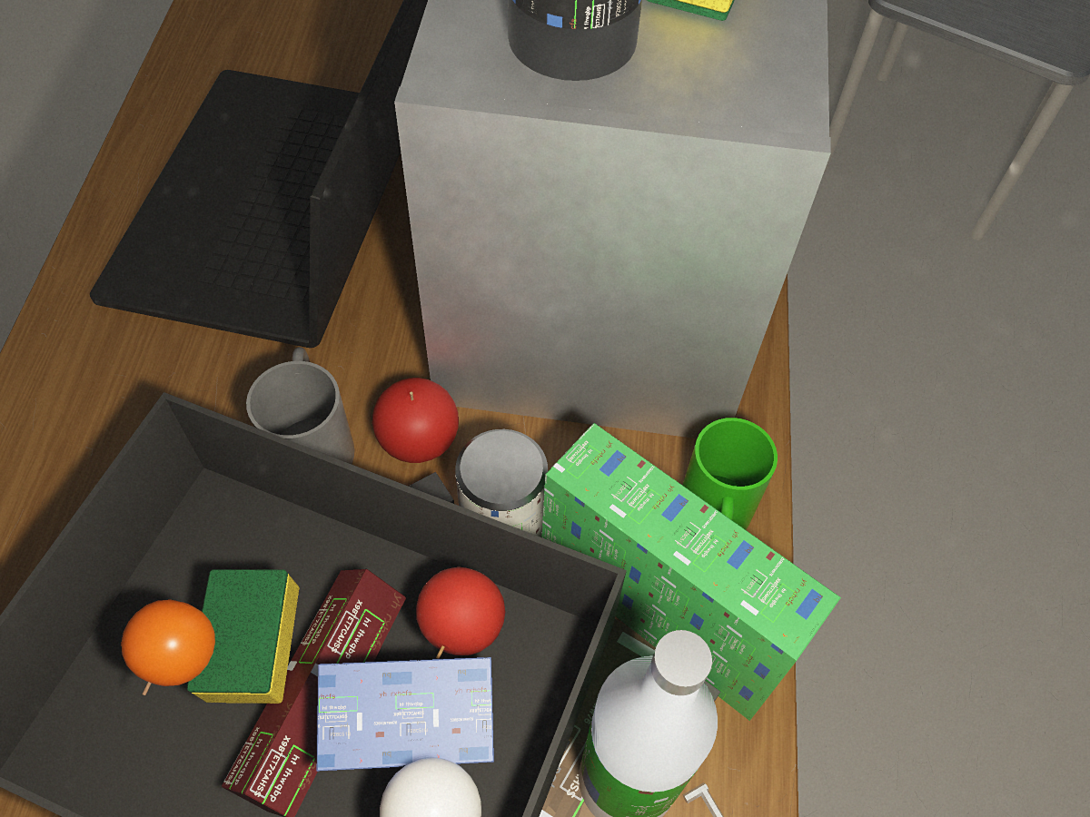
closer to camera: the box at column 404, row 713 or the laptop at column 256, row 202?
box
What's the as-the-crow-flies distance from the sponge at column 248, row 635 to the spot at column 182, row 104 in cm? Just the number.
69.9
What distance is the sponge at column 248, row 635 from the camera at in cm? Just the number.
74.0
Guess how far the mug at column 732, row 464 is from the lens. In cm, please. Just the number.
89.1
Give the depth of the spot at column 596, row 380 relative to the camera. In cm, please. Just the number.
88.1
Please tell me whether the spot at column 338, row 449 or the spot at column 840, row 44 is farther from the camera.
spot at column 840, row 44
